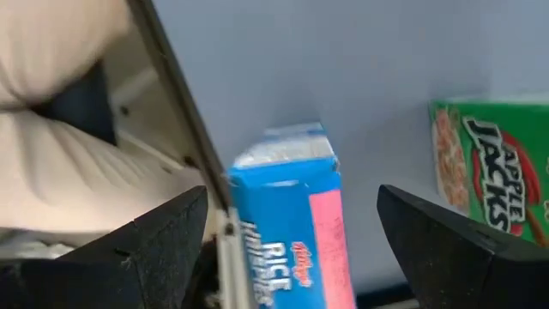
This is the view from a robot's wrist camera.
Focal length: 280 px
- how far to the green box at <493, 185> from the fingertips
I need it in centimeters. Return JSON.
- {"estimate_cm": 10.6}
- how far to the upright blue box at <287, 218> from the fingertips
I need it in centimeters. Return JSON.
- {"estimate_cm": 0.7}
